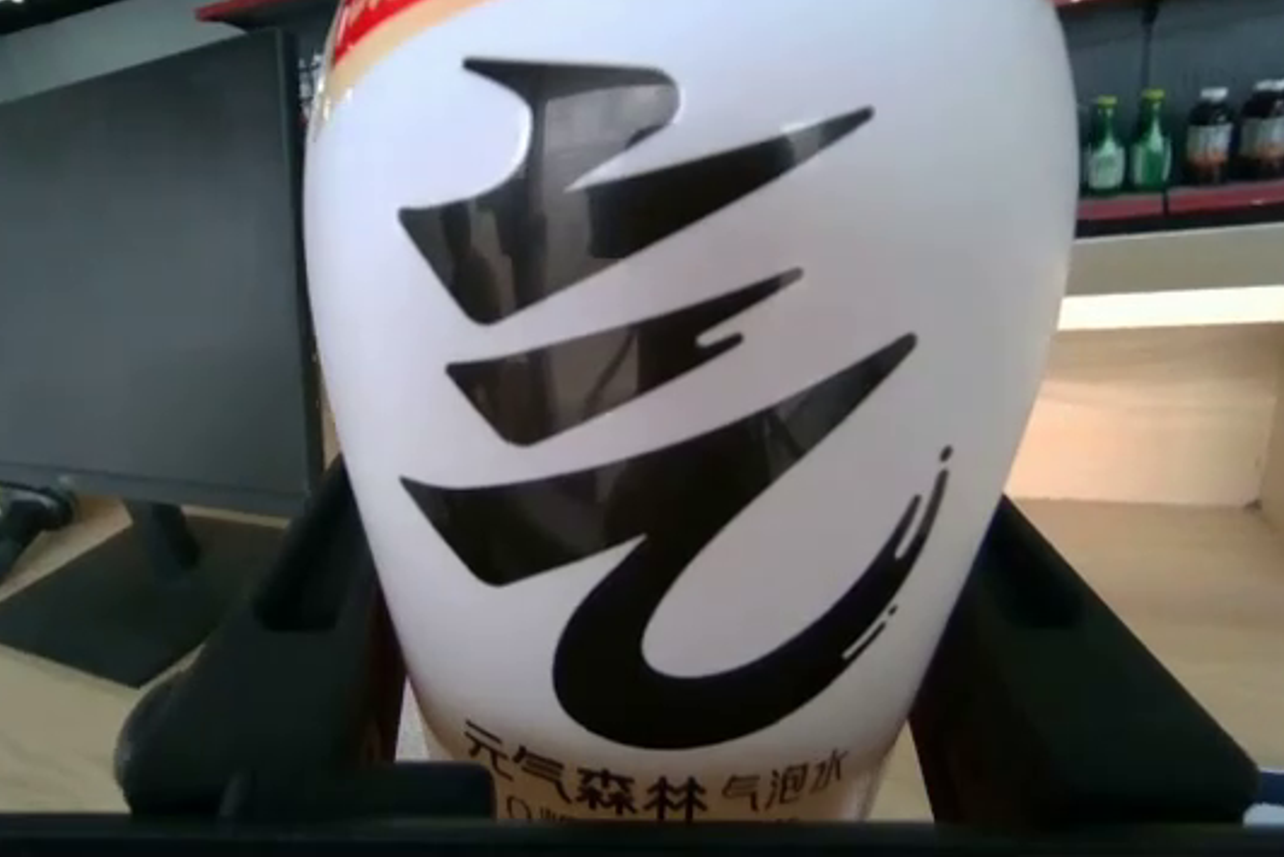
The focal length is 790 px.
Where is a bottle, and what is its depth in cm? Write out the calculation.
Location: (1210, 119)
Opposite edges: (1204, 185), (1214, 87)
Apparent span = sqrt((1214 - 1204)^2 + (185 - 87)^2) = 99 px
Physical span ≈ 20.5 cm
Depth = focal length * physical span / apparent span = 790 * 20.5 / 99 = 163.6 cm
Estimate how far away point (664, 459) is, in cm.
6.1
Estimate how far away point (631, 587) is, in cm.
6.6
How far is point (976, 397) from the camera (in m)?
0.063
